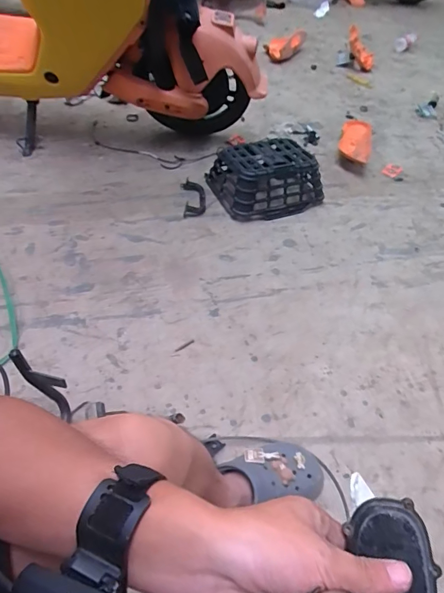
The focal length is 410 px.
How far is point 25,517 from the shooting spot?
0.849 feet

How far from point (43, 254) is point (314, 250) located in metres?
0.712

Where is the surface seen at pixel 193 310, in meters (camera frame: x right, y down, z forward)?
(-0.066, 0.033, 0.977)

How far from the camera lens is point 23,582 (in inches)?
9.52

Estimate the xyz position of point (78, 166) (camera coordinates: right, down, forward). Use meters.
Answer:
(-0.428, -0.387, 1.233)

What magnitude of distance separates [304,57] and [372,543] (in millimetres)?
2045

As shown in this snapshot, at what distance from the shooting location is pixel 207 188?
123.9cm

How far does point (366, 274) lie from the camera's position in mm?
1092

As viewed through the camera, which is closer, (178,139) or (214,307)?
(214,307)

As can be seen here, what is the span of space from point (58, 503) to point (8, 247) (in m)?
0.907

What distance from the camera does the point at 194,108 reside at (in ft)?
3.853

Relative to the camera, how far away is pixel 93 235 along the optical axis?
1.081m

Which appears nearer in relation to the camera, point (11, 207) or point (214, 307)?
point (214, 307)

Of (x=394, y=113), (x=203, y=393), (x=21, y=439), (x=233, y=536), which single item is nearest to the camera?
(x=233, y=536)

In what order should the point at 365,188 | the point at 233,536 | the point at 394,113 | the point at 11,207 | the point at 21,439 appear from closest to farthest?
1. the point at 233,536
2. the point at 21,439
3. the point at 11,207
4. the point at 365,188
5. the point at 394,113

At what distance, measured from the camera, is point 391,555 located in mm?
266

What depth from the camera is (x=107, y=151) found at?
127.6 centimetres

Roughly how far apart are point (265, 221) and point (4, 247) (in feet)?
2.265

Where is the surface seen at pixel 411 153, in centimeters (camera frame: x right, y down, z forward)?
(69.9, -52.6, 152.2)

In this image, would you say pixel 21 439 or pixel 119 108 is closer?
pixel 21 439

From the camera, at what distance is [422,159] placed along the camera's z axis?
4.929 feet

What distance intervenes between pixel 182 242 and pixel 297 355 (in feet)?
1.383

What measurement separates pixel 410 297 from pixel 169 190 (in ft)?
2.405
